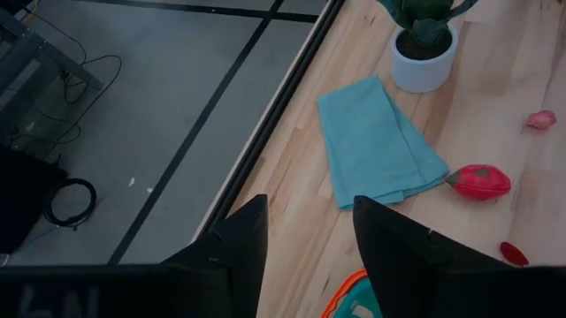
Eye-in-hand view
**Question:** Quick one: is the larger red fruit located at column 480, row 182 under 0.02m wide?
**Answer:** No.

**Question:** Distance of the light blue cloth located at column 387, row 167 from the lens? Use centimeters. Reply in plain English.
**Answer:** Along the camera's viewing axis, the light blue cloth located at column 387, row 167 is 43.8cm out.

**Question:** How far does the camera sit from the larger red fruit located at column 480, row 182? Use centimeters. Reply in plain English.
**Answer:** The camera is separated from the larger red fruit located at column 480, row 182 by 35.8cm.

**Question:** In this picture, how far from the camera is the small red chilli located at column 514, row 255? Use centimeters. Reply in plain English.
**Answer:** The distance from the camera to the small red chilli located at column 514, row 255 is 34.8cm.

